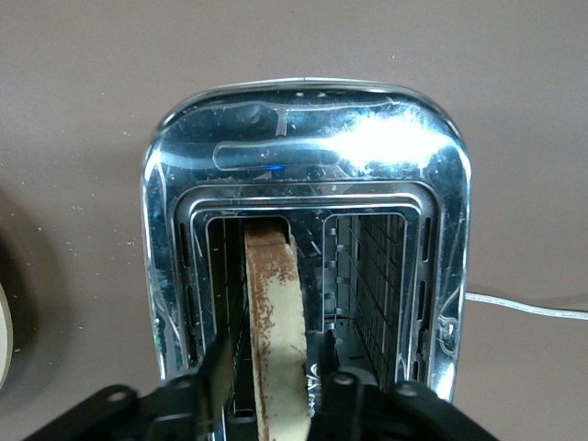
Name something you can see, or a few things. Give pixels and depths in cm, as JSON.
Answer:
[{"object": "toast", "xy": [273, 321], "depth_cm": 12.7}]

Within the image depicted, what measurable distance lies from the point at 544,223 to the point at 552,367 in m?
0.168

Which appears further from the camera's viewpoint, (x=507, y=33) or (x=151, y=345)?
(x=151, y=345)

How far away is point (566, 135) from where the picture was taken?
1.069 ft

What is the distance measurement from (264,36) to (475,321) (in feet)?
1.140

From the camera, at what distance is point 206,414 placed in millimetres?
118

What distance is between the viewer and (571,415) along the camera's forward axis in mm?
405

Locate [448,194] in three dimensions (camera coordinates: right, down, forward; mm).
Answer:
(66, -12, 154)

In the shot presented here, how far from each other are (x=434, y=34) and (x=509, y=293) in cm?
26.4

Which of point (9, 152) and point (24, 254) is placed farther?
point (24, 254)

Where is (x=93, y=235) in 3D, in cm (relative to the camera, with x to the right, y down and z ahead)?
(-19.7, 1.3, 34.2)

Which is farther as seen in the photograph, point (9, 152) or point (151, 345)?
point (151, 345)

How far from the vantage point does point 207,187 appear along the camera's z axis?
15.1 centimetres

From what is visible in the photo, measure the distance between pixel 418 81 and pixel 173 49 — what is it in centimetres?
21.5

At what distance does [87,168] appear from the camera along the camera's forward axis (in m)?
0.326

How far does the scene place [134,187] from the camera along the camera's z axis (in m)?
0.332

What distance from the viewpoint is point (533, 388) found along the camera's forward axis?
395 millimetres

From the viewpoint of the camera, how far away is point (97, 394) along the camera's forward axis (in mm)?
109
